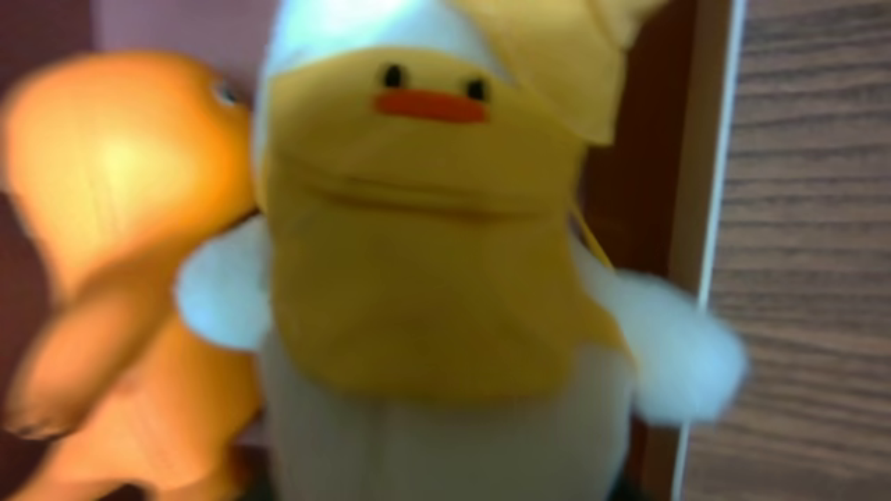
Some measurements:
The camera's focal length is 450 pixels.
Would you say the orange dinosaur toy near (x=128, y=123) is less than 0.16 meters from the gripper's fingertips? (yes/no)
yes
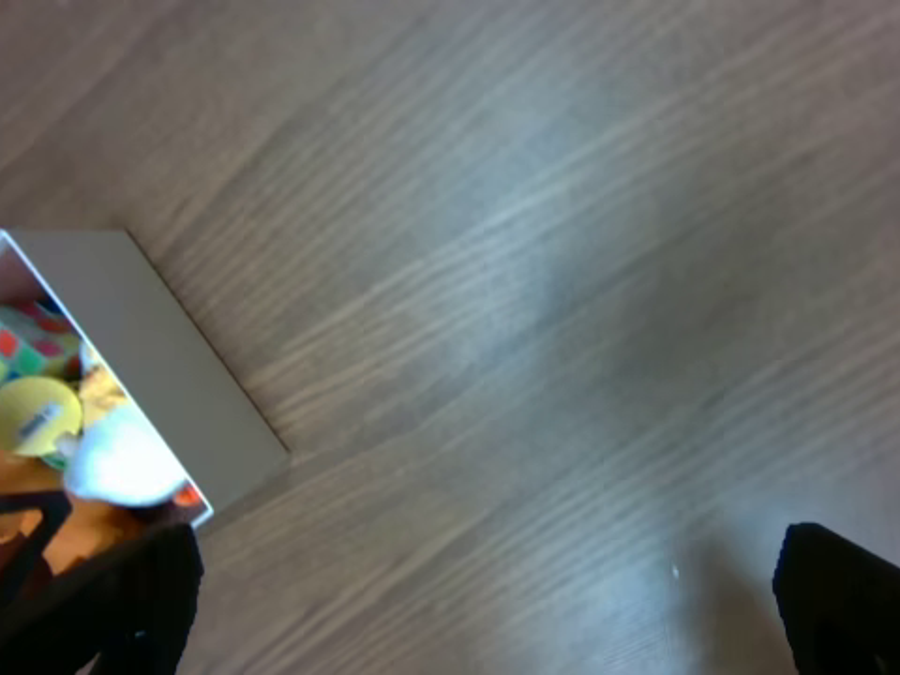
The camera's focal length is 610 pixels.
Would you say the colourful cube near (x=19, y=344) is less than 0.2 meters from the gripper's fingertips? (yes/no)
no
